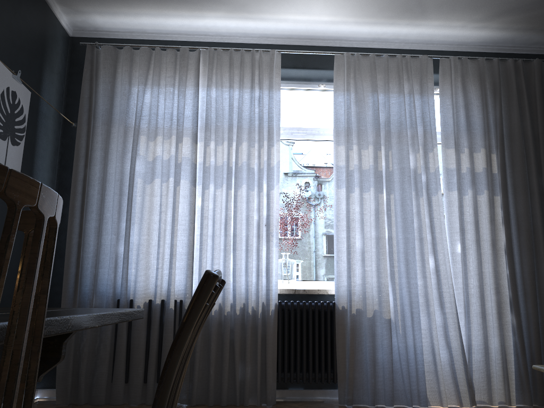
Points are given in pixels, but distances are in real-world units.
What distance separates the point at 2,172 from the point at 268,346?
3.27 m

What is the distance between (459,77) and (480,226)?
1.27 meters

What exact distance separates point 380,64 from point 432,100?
52 cm

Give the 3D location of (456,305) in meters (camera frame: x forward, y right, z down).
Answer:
(3.60, 1.41, 0.72)

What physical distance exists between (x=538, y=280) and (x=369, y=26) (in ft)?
8.01

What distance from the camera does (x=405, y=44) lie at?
4.16 m

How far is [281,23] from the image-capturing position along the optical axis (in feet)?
12.8

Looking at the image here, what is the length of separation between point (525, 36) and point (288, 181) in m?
2.38

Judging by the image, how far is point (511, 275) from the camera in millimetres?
3625

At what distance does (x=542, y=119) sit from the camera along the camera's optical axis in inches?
153

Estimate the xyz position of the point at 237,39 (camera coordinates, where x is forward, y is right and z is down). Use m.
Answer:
(4.09, -0.30, -1.50)

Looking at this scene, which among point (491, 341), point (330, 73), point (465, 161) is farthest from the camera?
point (330, 73)

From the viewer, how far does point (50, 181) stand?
370 cm

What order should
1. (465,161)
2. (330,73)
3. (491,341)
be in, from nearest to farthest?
1. (491,341)
2. (465,161)
3. (330,73)

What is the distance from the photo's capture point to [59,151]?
3.85 meters

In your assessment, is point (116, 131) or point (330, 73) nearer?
point (116, 131)

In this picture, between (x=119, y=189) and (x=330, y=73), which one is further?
(x=330, y=73)

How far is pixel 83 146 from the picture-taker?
145 inches

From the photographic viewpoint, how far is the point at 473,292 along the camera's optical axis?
3587 millimetres

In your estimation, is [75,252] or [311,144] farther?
[311,144]

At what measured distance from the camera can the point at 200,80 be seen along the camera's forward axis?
3.85 m

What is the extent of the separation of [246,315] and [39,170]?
1877 millimetres

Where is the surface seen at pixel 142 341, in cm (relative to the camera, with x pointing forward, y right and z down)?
(344, -94, 95)
